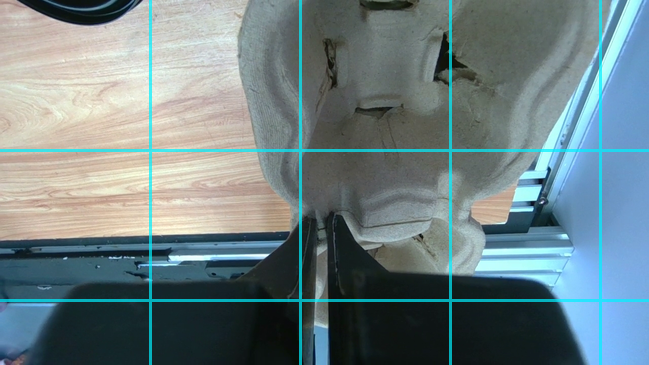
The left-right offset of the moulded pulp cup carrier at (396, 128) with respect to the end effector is 42 mm to the right.
